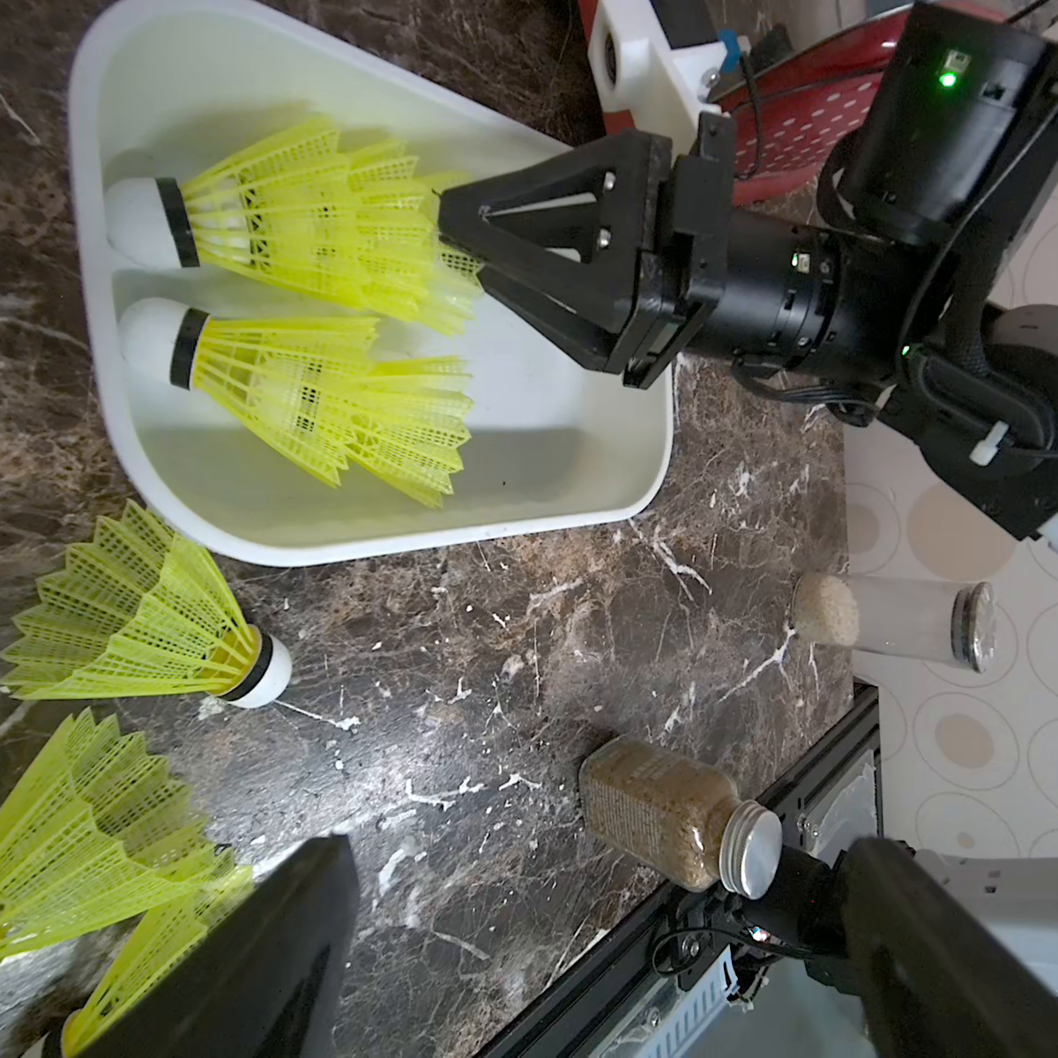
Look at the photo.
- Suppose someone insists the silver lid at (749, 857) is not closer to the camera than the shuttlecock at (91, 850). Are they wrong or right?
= right
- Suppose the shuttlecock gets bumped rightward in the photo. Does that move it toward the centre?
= yes
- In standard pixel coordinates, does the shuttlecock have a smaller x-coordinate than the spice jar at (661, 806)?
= yes
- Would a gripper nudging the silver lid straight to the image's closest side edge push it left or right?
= right
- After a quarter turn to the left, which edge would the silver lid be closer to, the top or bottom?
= top
